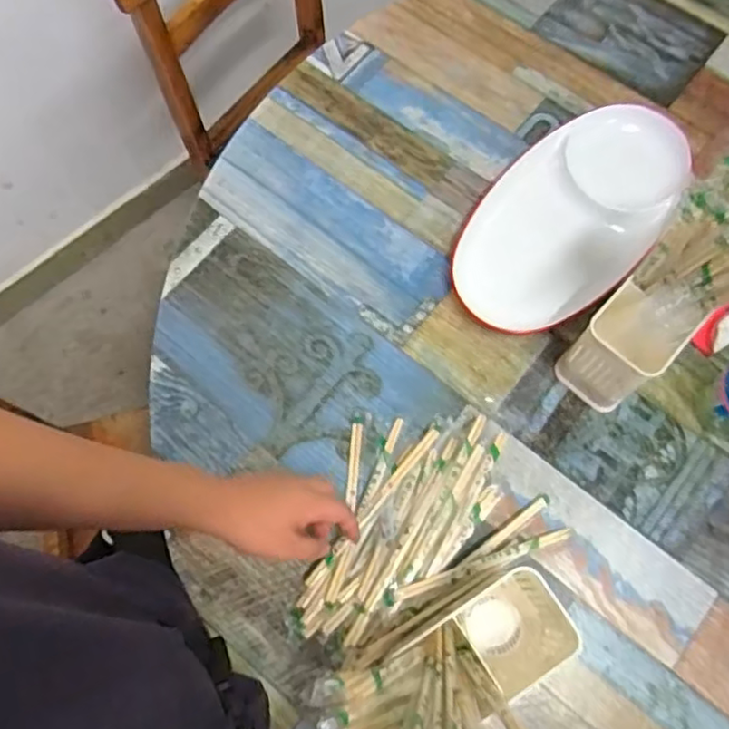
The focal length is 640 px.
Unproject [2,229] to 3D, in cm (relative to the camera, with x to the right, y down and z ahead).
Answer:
(-73.9, -27.5, 130.5)

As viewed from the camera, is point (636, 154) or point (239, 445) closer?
point (239, 445)

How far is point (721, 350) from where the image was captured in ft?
2.241

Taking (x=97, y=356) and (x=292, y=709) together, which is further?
(x=97, y=356)

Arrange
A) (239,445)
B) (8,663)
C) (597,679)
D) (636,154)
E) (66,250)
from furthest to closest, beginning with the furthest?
1. (66,250)
2. (636,154)
3. (239,445)
4. (597,679)
5. (8,663)

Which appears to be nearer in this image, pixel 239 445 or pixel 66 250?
pixel 239 445

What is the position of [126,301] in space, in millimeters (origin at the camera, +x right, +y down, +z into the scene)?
(-570, -151, 1532)

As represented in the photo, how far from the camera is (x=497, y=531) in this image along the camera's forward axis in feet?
2.041

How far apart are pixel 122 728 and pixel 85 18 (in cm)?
113.1

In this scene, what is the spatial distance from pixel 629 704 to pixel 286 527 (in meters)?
0.357

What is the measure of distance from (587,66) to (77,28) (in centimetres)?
83.0

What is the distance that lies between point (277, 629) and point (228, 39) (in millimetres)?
1279

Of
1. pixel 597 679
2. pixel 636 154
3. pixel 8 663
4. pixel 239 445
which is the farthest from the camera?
pixel 636 154

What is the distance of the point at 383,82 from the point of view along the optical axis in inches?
31.91

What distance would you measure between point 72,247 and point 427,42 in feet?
3.302

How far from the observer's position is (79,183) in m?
1.363

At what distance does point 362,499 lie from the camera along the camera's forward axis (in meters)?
0.638

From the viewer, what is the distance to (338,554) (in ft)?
1.985

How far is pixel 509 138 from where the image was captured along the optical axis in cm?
77.3

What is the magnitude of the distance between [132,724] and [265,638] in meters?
0.318

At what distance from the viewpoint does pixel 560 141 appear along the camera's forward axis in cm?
75.1

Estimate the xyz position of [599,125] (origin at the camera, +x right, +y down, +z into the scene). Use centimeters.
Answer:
(27.5, -27.9, 74.8)

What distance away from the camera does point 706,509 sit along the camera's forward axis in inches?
24.89
